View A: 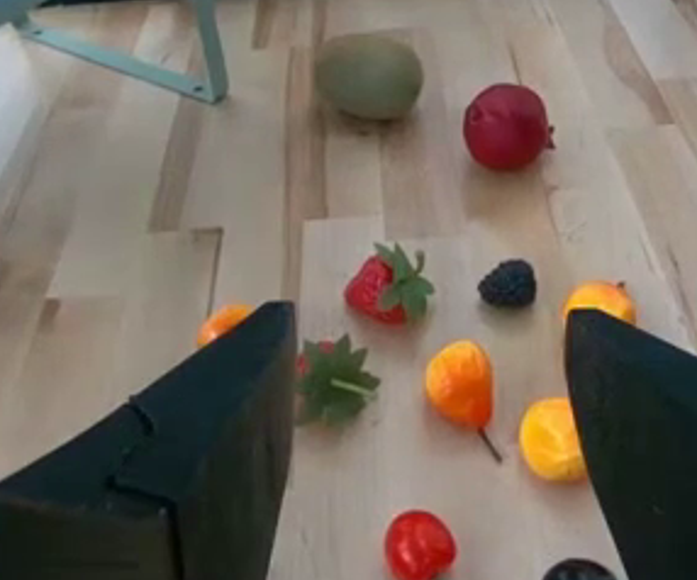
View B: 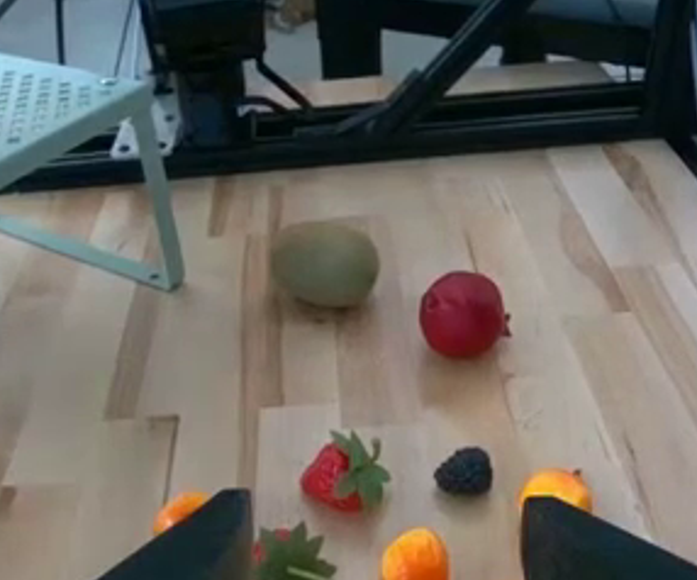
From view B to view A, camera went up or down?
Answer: down
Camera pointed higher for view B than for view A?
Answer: yes
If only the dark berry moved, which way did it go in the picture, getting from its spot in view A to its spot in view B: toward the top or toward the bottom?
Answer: toward the bottom
